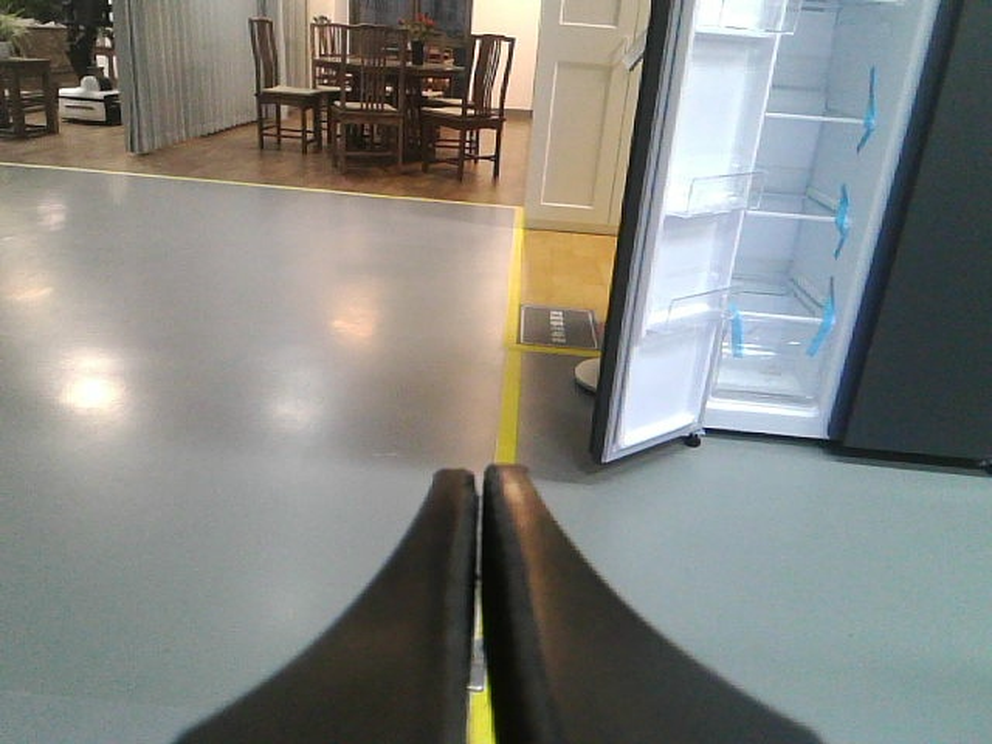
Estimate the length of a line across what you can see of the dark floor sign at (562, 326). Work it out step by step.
Physical size ≈ 27.6 cm
Opposite edges: (519, 324), (593, 329)
Size in pixels = sqrt((593 - 519)^2 + (329 - 324)^2) = 74 px
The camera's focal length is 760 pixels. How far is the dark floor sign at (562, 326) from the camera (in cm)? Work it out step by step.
Depth = focal length * physical size / size in pixels = 760 * 27.6 / 74 = 283.5 cm
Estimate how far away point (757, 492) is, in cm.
186.3
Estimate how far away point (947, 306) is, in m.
1.875
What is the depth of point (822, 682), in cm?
131.3
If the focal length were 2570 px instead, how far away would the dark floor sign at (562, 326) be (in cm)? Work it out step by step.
Depth = focal length * physical size / size in pixels = 2570 * 27.6 / 74 = 958.5 cm
